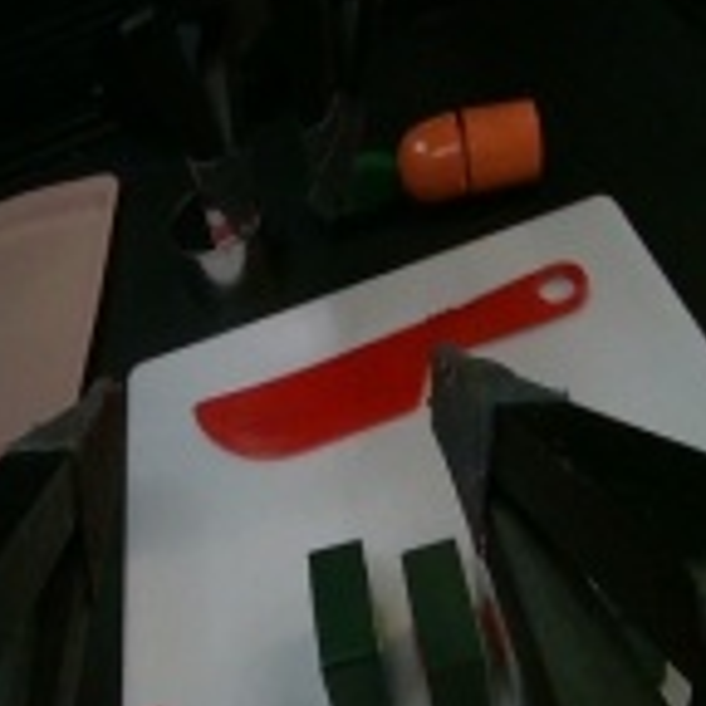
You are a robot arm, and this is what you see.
From where this photo was taken, how far away is the point at column 625, row 272? A rough figure will do.
=> 34 cm.
From where this photo was taken, how far away is the point at column 321, row 326? A rough figure will do.
=> 36 cm.
From where this photo was taken, how far away is the point at column 75, row 105? A rough figure will do.
=> 53 cm.
From where this photo was taken, how far away is the point at column 639, row 80? A rough figure will do.
=> 42 cm.
